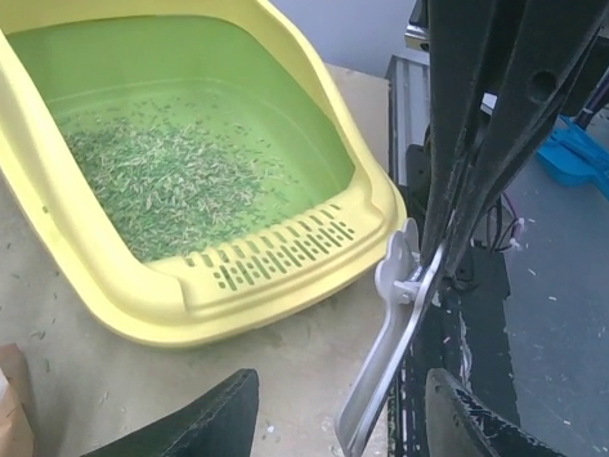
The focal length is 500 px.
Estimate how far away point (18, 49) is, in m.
0.44
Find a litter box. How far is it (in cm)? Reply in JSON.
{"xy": [138, 110], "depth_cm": 53.9}
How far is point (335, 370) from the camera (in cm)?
44.0
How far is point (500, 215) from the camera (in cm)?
59.2
